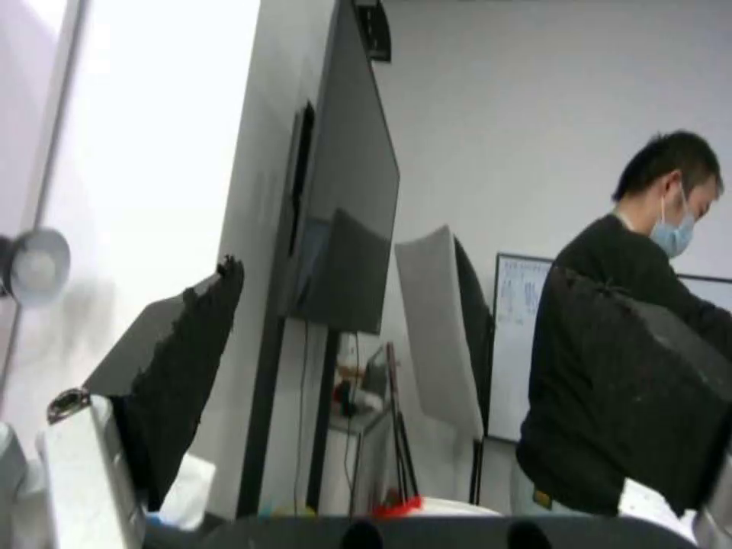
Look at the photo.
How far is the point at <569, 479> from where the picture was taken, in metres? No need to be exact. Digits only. 0.90
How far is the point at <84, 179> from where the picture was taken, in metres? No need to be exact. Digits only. 0.92
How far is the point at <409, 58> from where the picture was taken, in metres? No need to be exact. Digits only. 3.35
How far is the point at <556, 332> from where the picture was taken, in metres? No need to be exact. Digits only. 0.97
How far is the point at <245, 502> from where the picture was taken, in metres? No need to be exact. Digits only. 0.86
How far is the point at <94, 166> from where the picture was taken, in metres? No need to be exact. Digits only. 0.92
